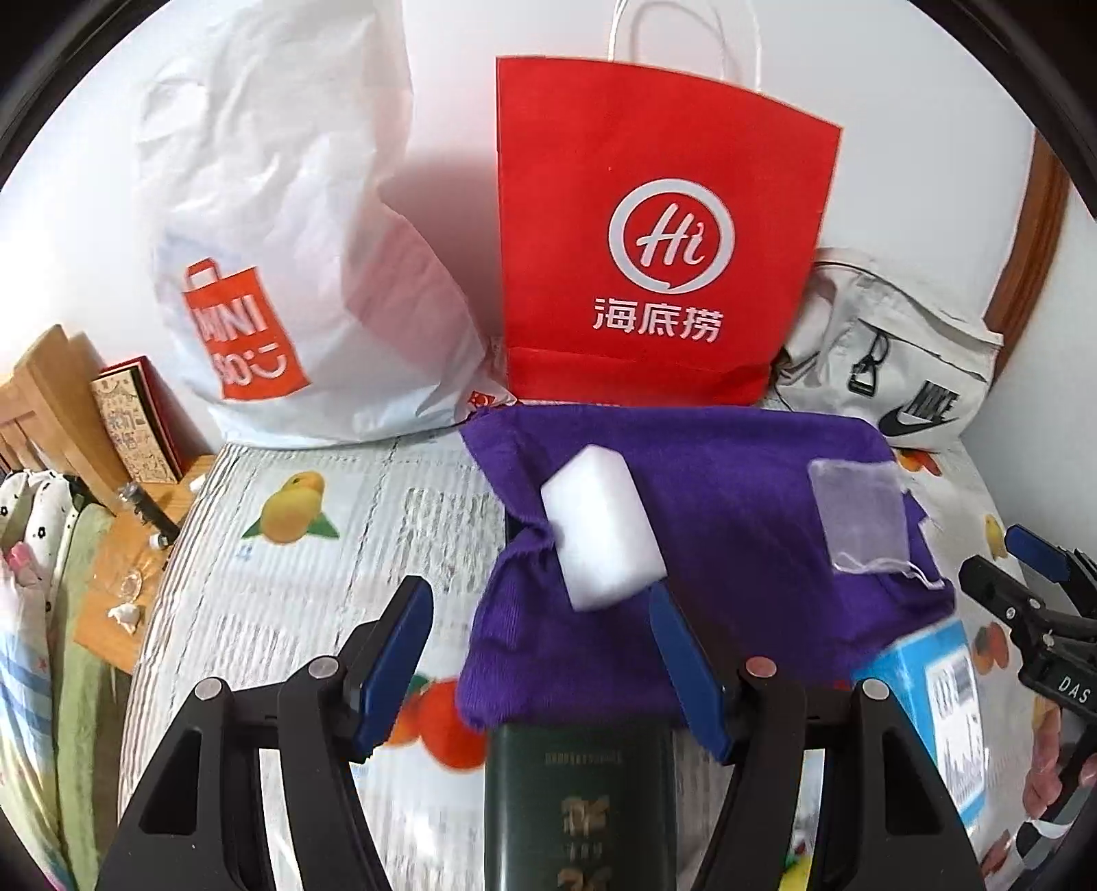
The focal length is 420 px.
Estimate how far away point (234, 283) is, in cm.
16.7
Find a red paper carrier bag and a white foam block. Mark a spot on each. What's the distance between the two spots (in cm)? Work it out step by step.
Red paper carrier bag: pixel (660, 202), depth ≈ 21.7 cm
White foam block: pixel (607, 545), depth ≈ 21.3 cm
Difference in the image plane ≈ 21.2 cm
Depth difference = 21.7 - 21.3 = 0.4 cm
Distance = √(difference in the image plane² + depth difference²) = √(21.2² + 0.4²) = 21.2 cm
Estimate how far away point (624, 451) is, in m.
0.31
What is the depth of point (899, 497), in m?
0.26
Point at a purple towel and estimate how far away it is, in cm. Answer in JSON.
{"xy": [721, 478], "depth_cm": 30.4}
